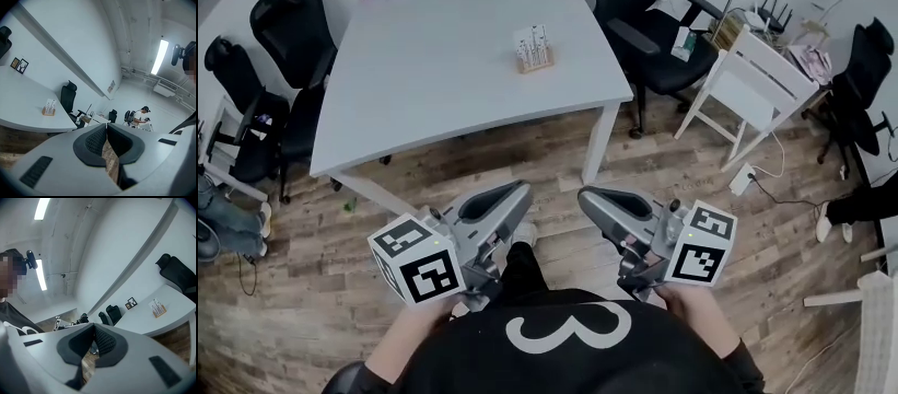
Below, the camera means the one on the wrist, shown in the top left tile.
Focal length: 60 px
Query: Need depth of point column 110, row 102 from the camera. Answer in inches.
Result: 114.1
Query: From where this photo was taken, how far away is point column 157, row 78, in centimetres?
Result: 161.5
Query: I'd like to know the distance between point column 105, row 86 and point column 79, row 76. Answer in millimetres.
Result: 1071
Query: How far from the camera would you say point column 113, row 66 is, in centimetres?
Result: 195.4
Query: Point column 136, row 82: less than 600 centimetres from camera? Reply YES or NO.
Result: YES.
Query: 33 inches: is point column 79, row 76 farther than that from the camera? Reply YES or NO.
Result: YES.
